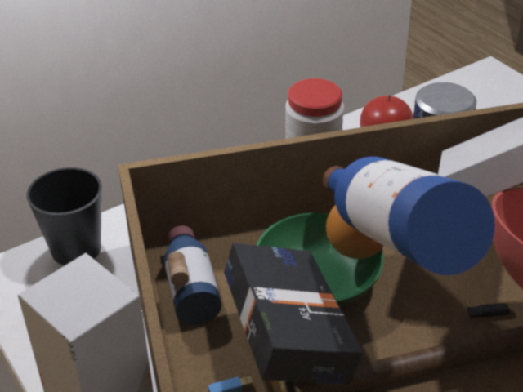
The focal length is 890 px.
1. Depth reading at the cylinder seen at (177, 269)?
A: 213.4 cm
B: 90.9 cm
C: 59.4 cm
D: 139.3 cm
B
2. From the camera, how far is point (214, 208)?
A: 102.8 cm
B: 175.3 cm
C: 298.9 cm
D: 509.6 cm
A
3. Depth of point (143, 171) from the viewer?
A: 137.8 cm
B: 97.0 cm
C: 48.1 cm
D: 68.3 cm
B
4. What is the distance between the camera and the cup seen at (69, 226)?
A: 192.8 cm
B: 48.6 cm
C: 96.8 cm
C
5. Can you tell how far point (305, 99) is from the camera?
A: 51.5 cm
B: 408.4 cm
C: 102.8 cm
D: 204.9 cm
C
